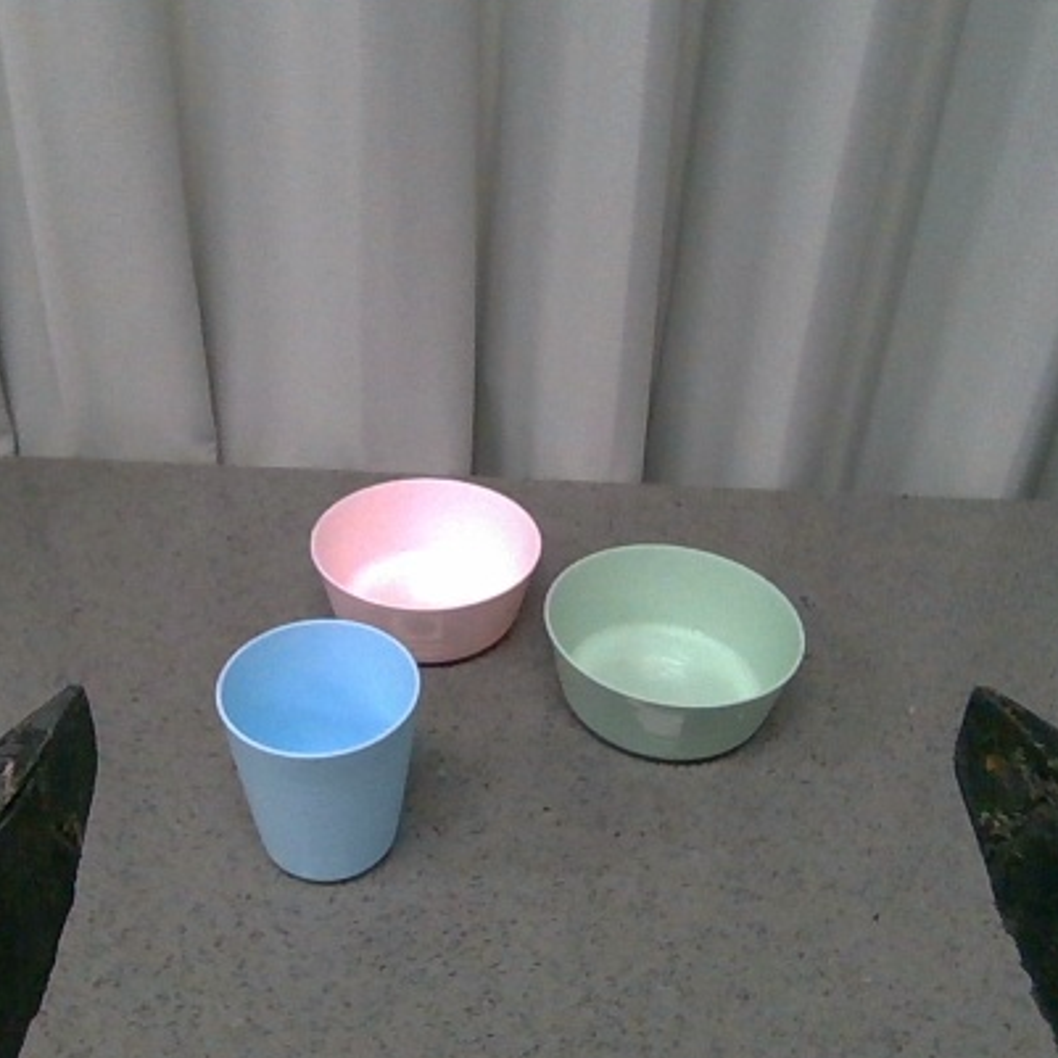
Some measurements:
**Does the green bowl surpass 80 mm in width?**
yes

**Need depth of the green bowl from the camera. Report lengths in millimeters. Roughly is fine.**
approximately 541 mm

